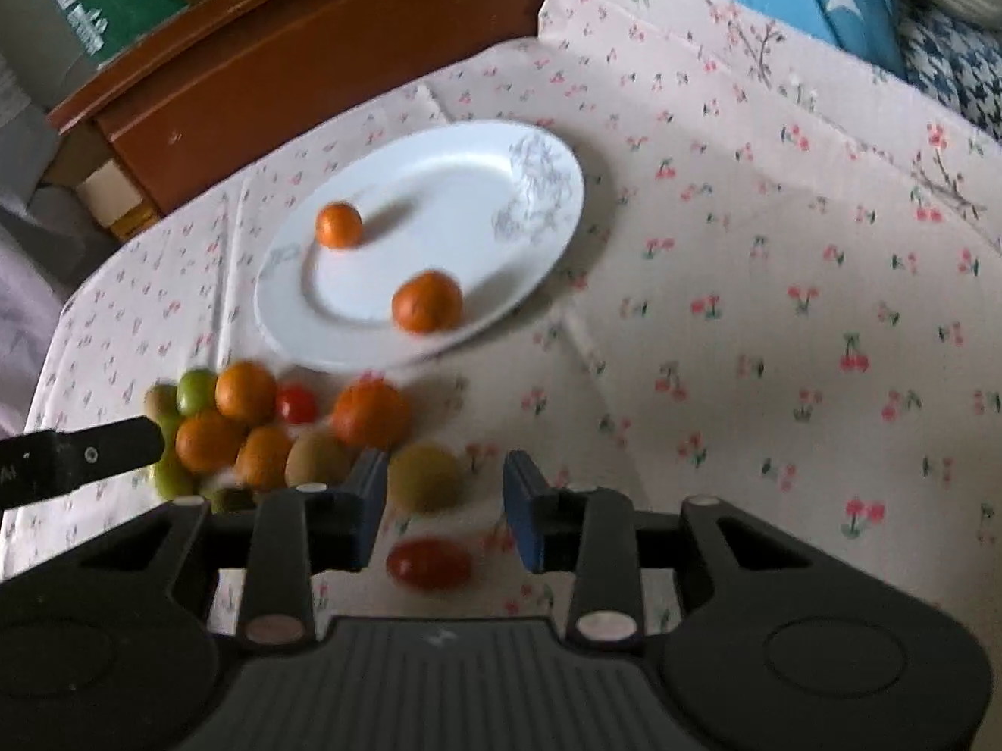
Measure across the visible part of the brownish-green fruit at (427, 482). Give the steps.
Physical size ≈ 2.8 cm
Edge pixels: (427, 441), (427, 514)
Apparent size = 514 - 441 = 73 px
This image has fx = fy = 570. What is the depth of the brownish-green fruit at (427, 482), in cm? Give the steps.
Distance from the camera = focal length · physical size / apparent size = 570 · 2.8 / 73 = 21.9 cm
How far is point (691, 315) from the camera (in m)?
0.221
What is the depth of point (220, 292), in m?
0.385
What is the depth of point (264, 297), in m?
0.329
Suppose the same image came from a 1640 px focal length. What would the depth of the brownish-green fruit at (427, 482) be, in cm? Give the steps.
Distance from the camera = focal length · physical size / apparent size = 1640 · 2.8 / 73 = 62.9 cm
